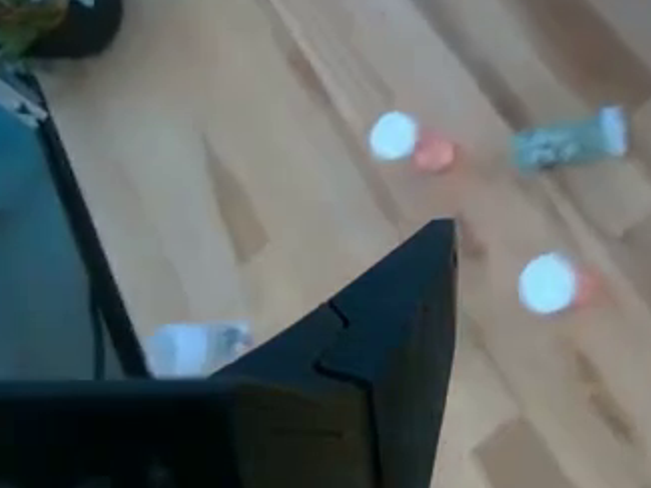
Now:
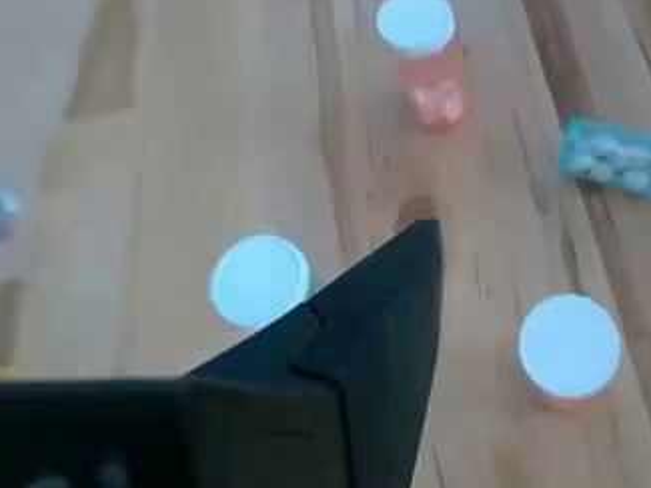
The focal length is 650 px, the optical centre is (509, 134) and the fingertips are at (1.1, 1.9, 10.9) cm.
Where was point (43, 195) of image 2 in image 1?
[254, 314]
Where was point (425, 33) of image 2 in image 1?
[403, 140]
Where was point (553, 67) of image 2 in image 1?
[499, 101]
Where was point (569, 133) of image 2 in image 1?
[520, 140]
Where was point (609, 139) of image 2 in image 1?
[544, 133]
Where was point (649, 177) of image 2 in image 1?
[577, 145]
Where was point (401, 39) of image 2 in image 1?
[392, 150]
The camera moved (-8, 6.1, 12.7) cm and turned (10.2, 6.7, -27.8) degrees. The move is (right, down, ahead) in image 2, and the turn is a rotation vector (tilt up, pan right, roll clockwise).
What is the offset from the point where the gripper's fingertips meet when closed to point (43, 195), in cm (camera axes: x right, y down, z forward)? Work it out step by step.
In image 1: (254, 314)
Lens distortion: small
Without the rotation = (254, 314) rotated by (-10.2, -6.7, 27.8) degrees = (57, 277)
Disparity in y = 277 - 195 = 82 px
Pixels from centre = 277 - 134 = 143 px
Depth = (focal length · move down - pixels from centre · move ahead) / disparity = (650 · 6.1 - 143 · 12.7) / 82 = (3965 - 1816.1) / 82 = 2148.9 / 82 = 26.2 cm
Right of the camera ≈ -19.1 cm
Down from the camera ≈ 2.5 cm
Offset = (right, down, depth) - fingertips = (-19.1, 2.5, 26.2) - (1.1, 1.9, 10.9) = (-20.2, 0.6, 15.3) cm
Would closing now pinch that exact spot? no
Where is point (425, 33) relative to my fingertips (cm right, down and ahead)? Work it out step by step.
In image 1: (403, 140)
Lens distortion: small
Without the rotation = (403, 140) rotated by (-10.2, -6.7, 27.8) degrees = (306, 183)
Disparity in y = 183 - 33 = 150 px
Pixels from centre = 183 - 134 = 49 px
Depth = (focal length · move down - pixels from centre · move ahead) / disparity = (650 · 6.1 - 49 · 12.7) / 150 = (3965 - 622.3) / 150 = 3342.7 / 150 = 22.3 cm
Right of the camera = (x - centre x) · depth / focal length = (425 - 509) · 22.3 / 650 = -2.9 cm
Down from the camera = (y - centre y) · depth / focal length = (33 - 134) · 22.3 / 650 = -3.5 cm
Offset = (right, down, depth) - fingertips = (-2.9, -3.5, 22.3) - (1.1, 1.9, 10.9) = (-4.0, -5.4, 11.4) cm
Would closing now pinch that exact spot? no
